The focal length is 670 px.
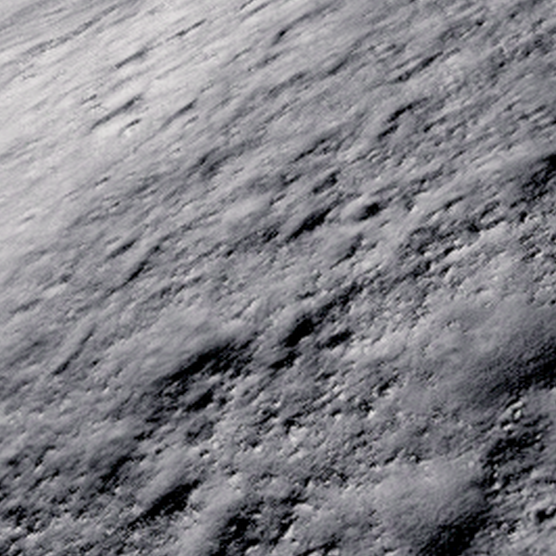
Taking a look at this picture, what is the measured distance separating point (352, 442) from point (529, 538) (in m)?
1.79

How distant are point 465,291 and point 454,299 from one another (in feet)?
0.45

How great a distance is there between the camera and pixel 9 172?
58.4 feet

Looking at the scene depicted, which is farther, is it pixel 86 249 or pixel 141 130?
pixel 141 130

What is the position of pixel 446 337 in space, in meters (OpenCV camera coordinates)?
(1.58, 0.53, 7.12)

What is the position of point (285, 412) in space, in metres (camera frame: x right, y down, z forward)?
(0.02, 1.40, 7.50)

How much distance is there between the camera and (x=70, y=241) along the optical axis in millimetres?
13549

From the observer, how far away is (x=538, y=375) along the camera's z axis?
632 centimetres

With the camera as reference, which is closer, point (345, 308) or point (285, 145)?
point (345, 308)

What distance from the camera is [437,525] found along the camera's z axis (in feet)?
19.1

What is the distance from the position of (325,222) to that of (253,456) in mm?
3548

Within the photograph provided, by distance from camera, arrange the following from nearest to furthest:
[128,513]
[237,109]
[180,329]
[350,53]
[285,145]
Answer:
[128,513] → [180,329] → [285,145] → [350,53] → [237,109]

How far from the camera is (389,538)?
596 centimetres

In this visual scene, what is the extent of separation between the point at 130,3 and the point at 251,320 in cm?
1910

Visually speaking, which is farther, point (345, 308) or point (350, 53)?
point (350, 53)

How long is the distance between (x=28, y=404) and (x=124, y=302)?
219 centimetres

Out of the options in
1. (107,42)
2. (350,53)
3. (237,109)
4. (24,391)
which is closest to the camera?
(24,391)

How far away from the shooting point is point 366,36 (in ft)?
42.4

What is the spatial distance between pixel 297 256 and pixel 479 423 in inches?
144

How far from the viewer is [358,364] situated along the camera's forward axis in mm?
7452

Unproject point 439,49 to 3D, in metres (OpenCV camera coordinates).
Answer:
(2.55, -3.76, 11.14)

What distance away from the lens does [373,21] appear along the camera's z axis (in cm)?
1318

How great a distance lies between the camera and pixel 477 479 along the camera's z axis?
19.5 ft
